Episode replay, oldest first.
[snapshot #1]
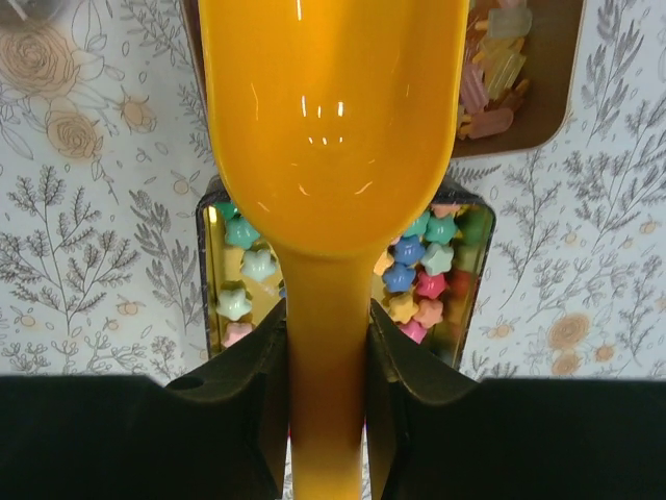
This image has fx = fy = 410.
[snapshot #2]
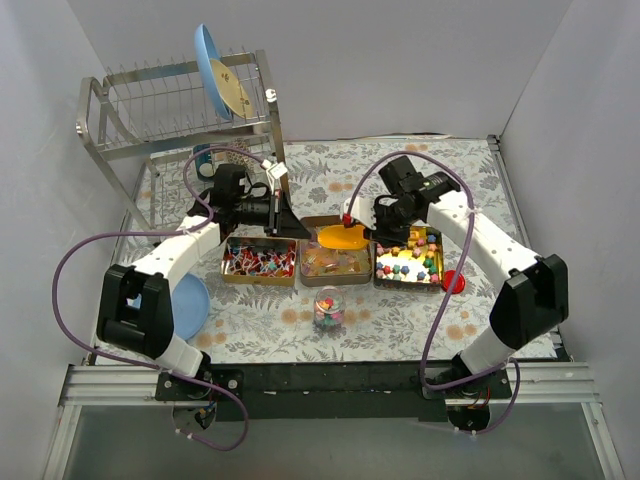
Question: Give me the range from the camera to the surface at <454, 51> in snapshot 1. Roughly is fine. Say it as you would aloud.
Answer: Ninety-three millimetres.

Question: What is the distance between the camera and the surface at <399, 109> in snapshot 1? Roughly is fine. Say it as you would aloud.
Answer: One hundred four millimetres.

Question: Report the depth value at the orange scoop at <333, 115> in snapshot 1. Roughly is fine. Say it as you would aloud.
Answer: One hundred eight millimetres.

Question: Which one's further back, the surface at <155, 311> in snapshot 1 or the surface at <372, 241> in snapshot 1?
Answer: The surface at <155, 311> in snapshot 1.

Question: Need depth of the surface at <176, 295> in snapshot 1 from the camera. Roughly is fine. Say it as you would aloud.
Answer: Two hundred eighty-nine millimetres.

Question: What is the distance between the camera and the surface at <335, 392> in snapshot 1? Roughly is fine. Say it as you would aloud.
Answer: One hundred eleven millimetres.

